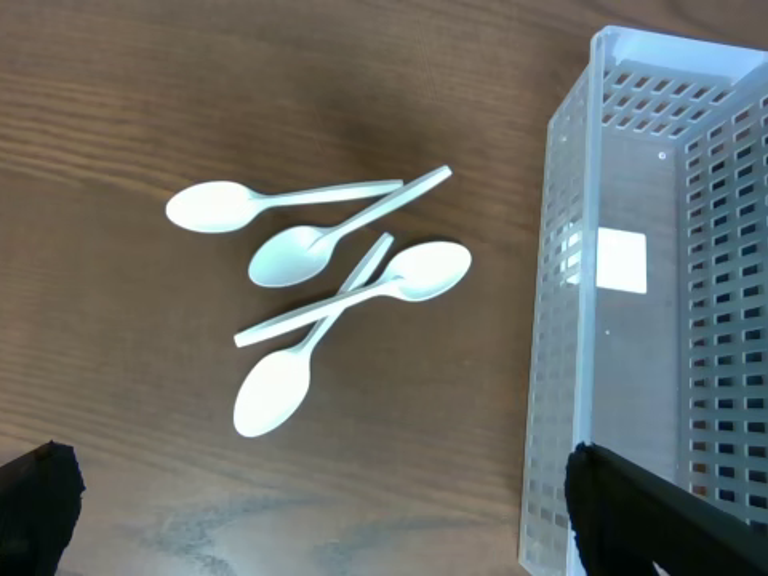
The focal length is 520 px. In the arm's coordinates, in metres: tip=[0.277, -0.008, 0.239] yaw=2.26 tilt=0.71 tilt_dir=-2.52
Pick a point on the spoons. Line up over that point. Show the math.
Spoons: pixel (272, 394)
Going straight down, the gripper lands at: (290, 437)
Offset right in the picture ≈ -0.012 m
Offset up in the picture ≈ 0.027 m
Picture right, in the arm's axes = (cos(yaw), sin(yaw)) = (cos(2.26), sin(2.26)) = (-0.636, 0.772)
Picture up, in the arm's axes = (-sin(yaw), cos(yaw)) = (-0.772, -0.636)
Move = offset right · picture right + offset up · picture up = -0.012 · (-0.636, 0.772) + 0.027 · (-0.772, -0.636) = (-0.013, -0.026) m
New position = tip + move = (0.277, -0.008) + (-0.013, -0.026) = (0.264, -0.034) m
Distance to move = √((-0.013)² + (-0.026)²) = 0.029 m
Lined up to begin with (within 0.02 m)? 0.029 ≥ 0.02, so no
